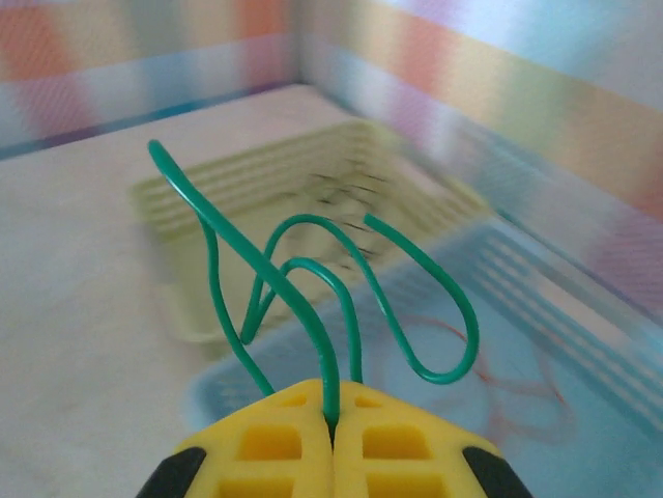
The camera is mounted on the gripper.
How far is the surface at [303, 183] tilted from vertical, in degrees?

~6°

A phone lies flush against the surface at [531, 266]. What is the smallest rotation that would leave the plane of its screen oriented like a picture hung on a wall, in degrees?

~3°

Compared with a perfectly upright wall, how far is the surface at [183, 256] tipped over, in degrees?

~89°

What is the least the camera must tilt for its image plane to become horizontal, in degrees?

~45°

